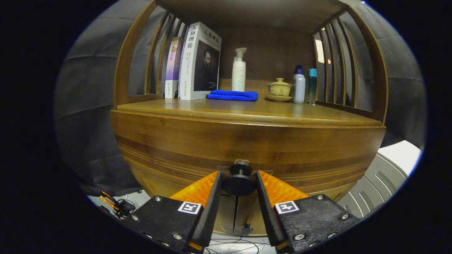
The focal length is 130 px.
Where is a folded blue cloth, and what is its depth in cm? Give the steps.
Position in the image: (232, 95)
Opposite edges: (209, 94), (258, 96)
Apparent span = sqrt((258 - 209)^2 + (96 - 94)^2) = 49 px
Physical span: about 13.8 cm
Depth = focal length * physical span / apparent span = 130 * 13.8 / 49 = 36.6 cm
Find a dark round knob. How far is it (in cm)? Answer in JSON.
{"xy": [238, 183], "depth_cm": 11.3}
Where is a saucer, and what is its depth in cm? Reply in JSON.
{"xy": [280, 98], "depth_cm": 36.4}
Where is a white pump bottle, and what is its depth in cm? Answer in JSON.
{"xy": [238, 71], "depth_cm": 37.7}
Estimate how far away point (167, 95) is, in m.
0.346
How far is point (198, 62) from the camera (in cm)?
30.4
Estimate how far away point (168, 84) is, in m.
0.336
